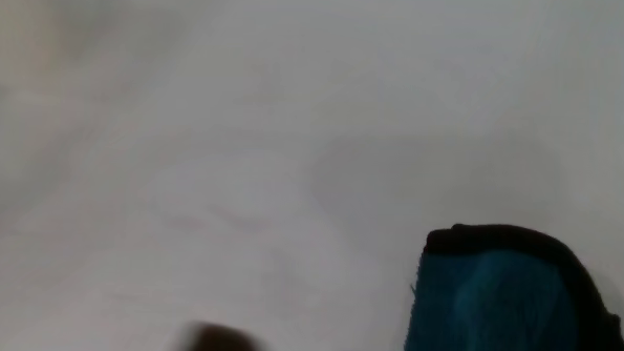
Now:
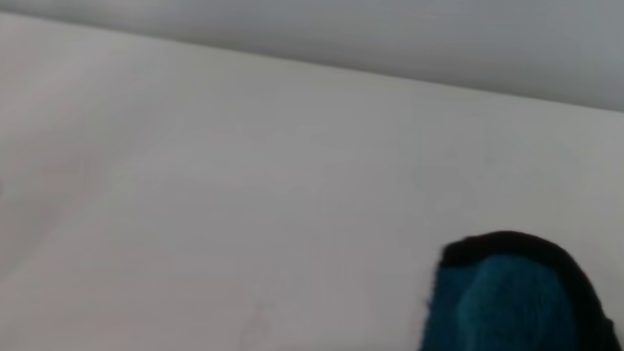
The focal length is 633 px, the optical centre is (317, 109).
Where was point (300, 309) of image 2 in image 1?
[454, 152]
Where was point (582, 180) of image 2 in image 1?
out of view
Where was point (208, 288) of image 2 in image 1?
[363, 123]
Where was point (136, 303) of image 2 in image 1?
[296, 129]
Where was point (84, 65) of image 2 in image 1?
out of view
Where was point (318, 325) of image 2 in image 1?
[471, 168]
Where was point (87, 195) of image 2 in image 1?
[242, 22]
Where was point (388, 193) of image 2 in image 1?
[551, 43]
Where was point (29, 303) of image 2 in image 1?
[199, 120]
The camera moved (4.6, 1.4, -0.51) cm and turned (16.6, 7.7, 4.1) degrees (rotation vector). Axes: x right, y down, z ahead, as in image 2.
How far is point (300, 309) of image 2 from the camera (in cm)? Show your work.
In image 1: (454, 152)
Lens distortion: small
Corrected for the turn = (454, 152) rotated by (-16.6, -7.7, -4.1) degrees = (382, 335)
Disparity in x = 382 − 300 = 82 px
Pixels from centre = 382 − 317 = 65 px
Depth = (focal length × move right − pixels from centre × move ahead) / disparity = (633 × 4.6 − 65 × (-0.51)) / 82 = (2911.8 − (-33.15)) / 82 = 2944.95 / 82 = 35.9 cm
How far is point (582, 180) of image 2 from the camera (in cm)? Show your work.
In image 1: out of view, so can't triangulate
Depth by eye ≈ 41.9 cm
